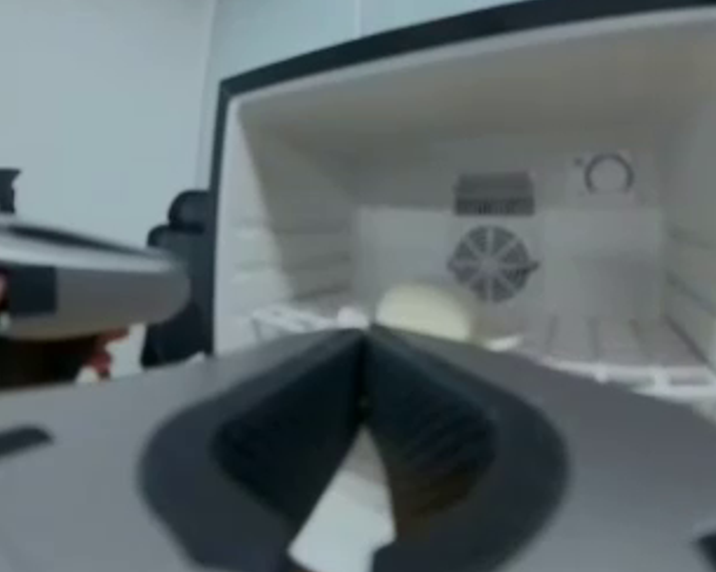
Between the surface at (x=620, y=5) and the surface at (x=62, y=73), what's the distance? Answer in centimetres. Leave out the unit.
197.4
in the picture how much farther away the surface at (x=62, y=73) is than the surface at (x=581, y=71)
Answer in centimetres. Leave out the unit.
97.3
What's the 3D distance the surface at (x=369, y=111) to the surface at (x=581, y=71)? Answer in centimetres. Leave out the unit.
16.3
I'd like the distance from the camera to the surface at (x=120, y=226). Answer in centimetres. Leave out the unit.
152.5
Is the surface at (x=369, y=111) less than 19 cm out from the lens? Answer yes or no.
no
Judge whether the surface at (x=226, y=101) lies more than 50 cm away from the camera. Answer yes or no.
no
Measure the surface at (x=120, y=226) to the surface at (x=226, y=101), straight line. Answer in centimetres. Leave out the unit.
161.8
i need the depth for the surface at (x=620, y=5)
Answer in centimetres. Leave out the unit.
11.0
